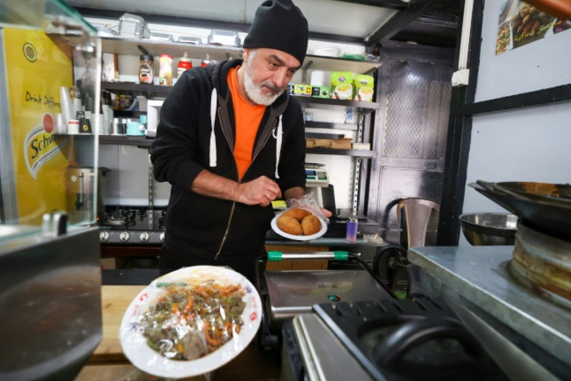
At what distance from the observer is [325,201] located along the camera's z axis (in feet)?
10.7

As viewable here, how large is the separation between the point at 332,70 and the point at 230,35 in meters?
1.19

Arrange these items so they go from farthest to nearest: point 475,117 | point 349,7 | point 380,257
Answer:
1. point 349,7
2. point 475,117
3. point 380,257

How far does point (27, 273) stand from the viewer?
379 mm

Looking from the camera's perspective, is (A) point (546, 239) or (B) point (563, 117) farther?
(B) point (563, 117)

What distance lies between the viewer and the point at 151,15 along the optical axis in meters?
3.05

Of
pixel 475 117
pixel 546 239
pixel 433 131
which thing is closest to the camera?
pixel 546 239

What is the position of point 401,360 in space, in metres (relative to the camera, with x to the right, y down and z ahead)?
(0.17, 0.24, 0.40)

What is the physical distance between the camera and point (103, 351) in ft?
2.48

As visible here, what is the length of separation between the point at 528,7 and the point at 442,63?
2.24m

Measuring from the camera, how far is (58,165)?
579 mm

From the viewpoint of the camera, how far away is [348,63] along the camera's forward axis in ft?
9.43

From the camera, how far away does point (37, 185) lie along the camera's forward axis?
1.52 ft

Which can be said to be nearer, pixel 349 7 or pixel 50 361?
pixel 50 361

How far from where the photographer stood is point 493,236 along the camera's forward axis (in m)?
0.95

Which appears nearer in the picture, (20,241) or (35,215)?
(20,241)

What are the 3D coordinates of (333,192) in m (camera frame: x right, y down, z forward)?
(0.56, 0.01, 3.20)

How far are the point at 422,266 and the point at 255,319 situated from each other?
425 millimetres

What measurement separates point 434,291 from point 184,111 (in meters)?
1.42

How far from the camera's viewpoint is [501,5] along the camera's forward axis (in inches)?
62.7

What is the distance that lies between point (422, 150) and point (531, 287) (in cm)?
343

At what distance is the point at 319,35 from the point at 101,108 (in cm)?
254

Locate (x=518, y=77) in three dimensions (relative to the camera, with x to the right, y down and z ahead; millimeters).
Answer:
(1257, -613, 1474)
